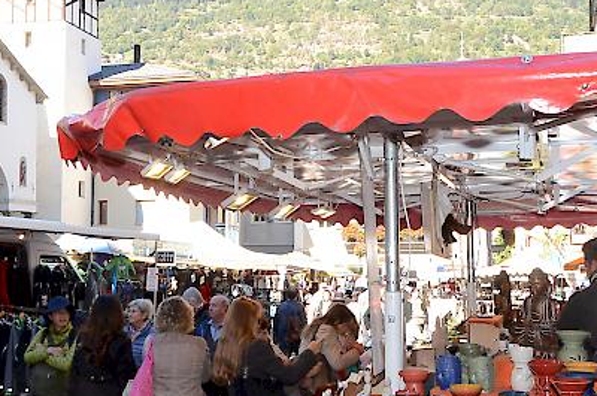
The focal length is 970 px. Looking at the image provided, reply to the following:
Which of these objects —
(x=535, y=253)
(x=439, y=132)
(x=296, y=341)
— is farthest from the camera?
(x=535, y=253)

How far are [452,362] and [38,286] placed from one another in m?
12.3

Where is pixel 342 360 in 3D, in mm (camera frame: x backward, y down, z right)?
(-7432, 1247, 336)

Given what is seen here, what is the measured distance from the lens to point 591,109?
455 centimetres

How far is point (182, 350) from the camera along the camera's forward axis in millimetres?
6304

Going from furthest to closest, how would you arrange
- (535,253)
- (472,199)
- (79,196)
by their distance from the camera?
1. (79,196)
2. (535,253)
3. (472,199)

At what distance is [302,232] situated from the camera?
47.9m

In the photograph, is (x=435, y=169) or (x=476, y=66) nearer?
(x=476, y=66)

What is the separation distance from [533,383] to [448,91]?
142 centimetres

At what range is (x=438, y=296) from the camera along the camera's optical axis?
33392mm

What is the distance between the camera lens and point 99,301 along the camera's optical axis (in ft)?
22.4

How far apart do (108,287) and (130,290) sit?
20.7 inches

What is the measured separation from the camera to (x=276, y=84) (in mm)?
4199

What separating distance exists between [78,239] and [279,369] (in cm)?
1304

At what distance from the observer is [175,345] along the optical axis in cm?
631

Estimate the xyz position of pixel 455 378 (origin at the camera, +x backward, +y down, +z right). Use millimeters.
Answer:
(-4808, 890, 774)

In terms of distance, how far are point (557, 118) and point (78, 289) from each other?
523 inches

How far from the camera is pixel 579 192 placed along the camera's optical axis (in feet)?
34.3

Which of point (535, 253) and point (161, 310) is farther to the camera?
point (535, 253)

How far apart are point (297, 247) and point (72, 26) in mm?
15803

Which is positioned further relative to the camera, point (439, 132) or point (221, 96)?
point (439, 132)

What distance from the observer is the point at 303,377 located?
21.5ft

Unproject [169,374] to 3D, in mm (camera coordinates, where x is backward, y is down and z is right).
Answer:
(-6293, 1154, -845)
